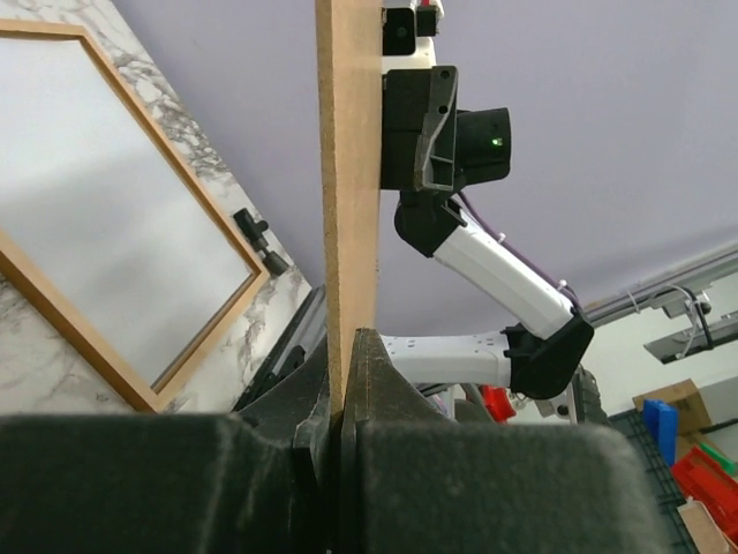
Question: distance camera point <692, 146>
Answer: ~0.720 m.

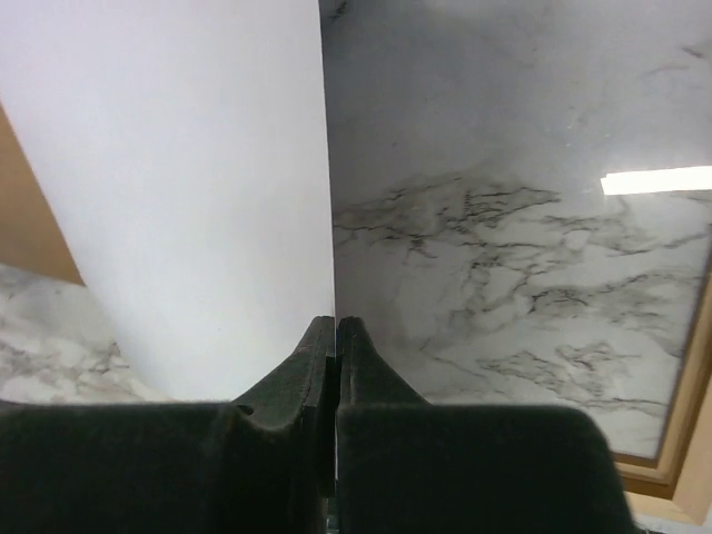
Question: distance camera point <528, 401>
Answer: ~0.240 m.

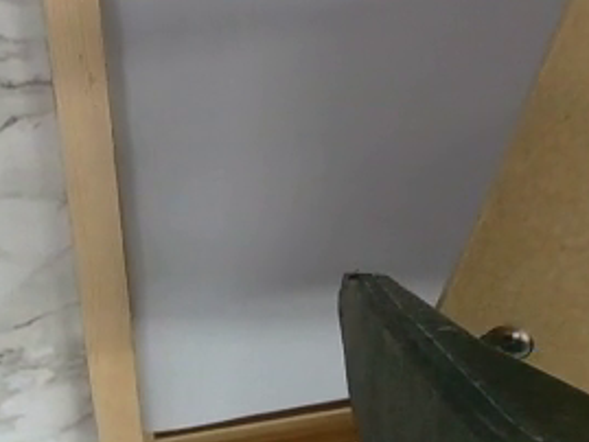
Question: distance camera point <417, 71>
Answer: ~0.273 m.

